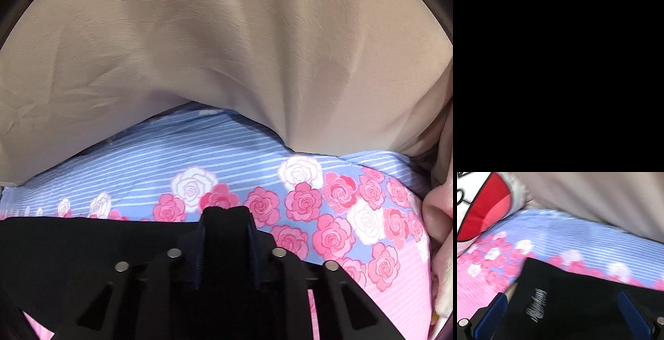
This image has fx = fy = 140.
Is the point at (590, 194) more distant from the camera than 170 mm?
=> yes
Can you tell how far the black pants at (567, 321) is from the camera?
=> ~176 mm
Say the depth of the point at (457, 258).
=> ~303 mm
